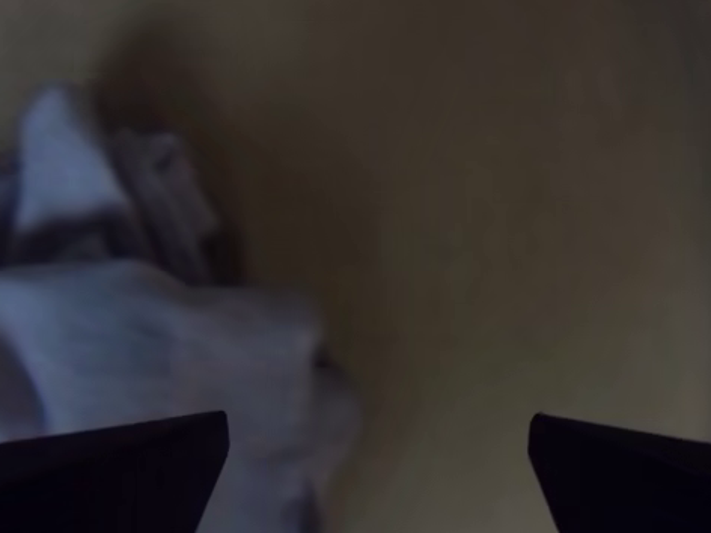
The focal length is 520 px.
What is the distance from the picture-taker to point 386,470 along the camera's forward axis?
0.225 metres

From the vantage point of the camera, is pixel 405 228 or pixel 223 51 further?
pixel 405 228

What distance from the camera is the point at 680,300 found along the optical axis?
27.2 cm

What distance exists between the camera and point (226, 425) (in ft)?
0.346

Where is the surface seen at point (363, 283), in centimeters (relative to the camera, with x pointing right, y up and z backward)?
(0.3, -0.7, -21.6)

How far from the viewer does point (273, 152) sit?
201 millimetres

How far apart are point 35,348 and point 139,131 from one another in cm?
9.0

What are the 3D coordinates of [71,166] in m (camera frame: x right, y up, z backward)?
(-0.091, 0.033, -0.147)

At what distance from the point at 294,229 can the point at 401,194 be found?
47 millimetres

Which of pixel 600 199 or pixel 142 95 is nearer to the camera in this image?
pixel 142 95

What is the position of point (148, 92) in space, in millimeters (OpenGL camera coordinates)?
(-81, 69, -185)

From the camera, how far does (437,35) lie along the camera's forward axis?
0.217 m

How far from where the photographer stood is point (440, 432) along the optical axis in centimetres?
23.1

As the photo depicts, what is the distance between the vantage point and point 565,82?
9.33 inches

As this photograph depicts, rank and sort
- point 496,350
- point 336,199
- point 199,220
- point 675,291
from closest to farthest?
point 199,220 < point 336,199 < point 496,350 < point 675,291

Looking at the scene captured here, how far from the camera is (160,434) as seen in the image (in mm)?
77

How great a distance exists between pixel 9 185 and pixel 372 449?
0.188m

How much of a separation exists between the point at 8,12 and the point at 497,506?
13.05 inches

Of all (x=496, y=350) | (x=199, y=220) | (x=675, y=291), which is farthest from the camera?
(x=675, y=291)

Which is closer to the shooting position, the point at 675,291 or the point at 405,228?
the point at 405,228

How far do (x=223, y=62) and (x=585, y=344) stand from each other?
21.9 cm

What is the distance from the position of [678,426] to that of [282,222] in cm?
28.1

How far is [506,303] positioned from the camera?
0.773 feet
